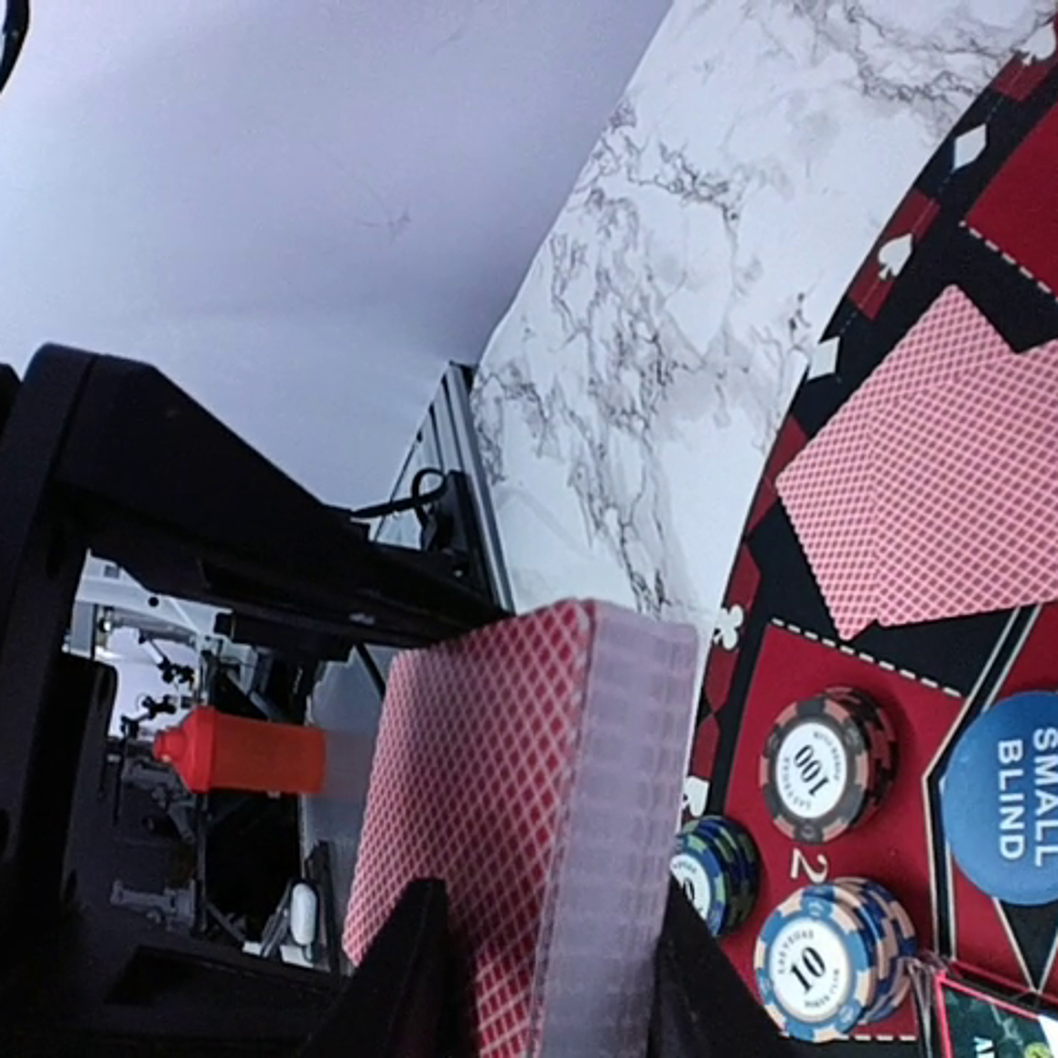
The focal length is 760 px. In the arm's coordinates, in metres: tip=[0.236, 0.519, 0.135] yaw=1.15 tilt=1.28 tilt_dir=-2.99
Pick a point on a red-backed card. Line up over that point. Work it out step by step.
Red-backed card: at (1030, 474)
Going straight down, the gripper lands at: (982, 855)
Offset right in the picture: about 0.035 m
Offset up in the picture: about 0.084 m
Picture right, in the arm's axes = (cos(yaw), sin(yaw)) = (cos(1.15), sin(1.15)) = (0.408, 0.913)
Picture up, in the arm's axes = (-sin(yaw), cos(yaw)) = (-0.913, 0.408)
Move = offset right * picture right + offset up * picture up = 0.035 * (0.408, 0.913) + 0.084 * (-0.913, 0.408) = (-0.062, 0.066) m
Goal = tip + move = (0.236, 0.519) + (-0.062, 0.066) = (0.174, 0.585) m
Distance to move = sqrt((-0.062)^2 + 0.066^2) = 0.091 m
Already lined up (within 0.02 m)? 0.091 >= 0.02, so no
